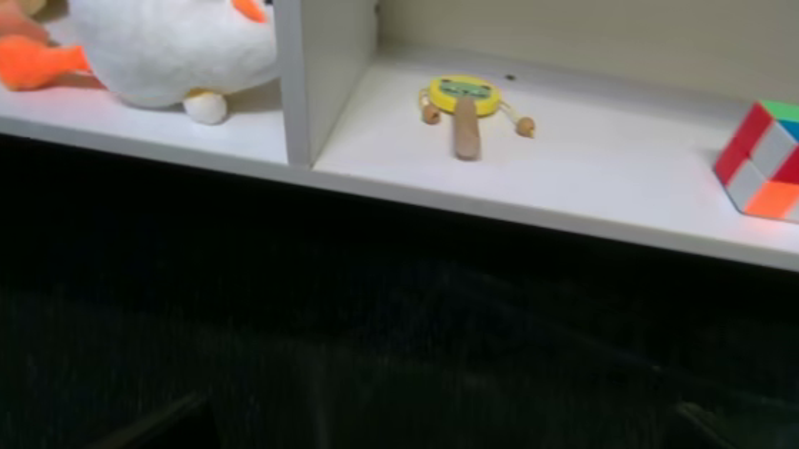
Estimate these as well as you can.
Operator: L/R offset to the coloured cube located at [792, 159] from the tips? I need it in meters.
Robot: 0.184 to the right
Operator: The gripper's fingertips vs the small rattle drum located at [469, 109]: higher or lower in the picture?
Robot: Lower.
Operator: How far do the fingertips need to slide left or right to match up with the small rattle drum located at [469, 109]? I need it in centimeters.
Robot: 1.5 to the right
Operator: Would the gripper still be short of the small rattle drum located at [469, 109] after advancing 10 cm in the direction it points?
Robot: Yes.
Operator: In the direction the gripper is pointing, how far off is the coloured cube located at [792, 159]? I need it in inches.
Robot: 6.8
